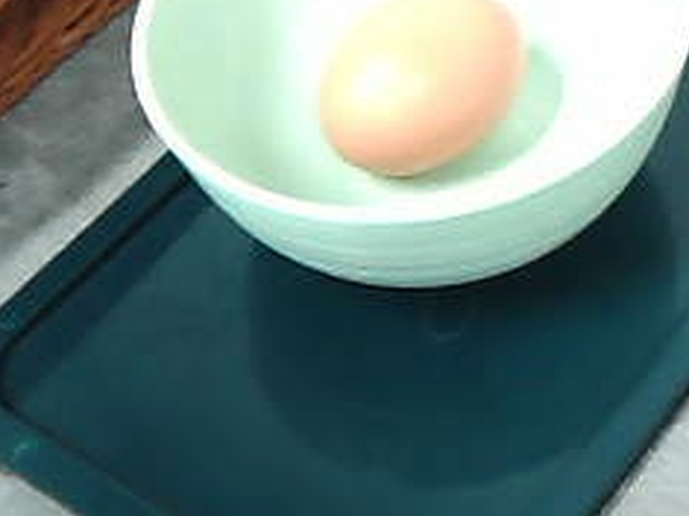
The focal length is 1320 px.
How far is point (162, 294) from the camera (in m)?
0.349
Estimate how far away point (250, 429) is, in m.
0.324
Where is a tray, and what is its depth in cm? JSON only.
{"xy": [365, 470], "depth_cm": 31.5}
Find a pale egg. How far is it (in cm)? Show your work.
Location: (423, 74)
Endpoints: (329, 140), (512, 18)
Apparent span = √((512 - 329)² + (140 - 18)²) = 220 px
Actual span ≈ 5.6 cm
Distance = focal length · actual span / apparent span = 1320 · 5.6 / 220 = 33.6 cm
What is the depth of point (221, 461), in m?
0.320
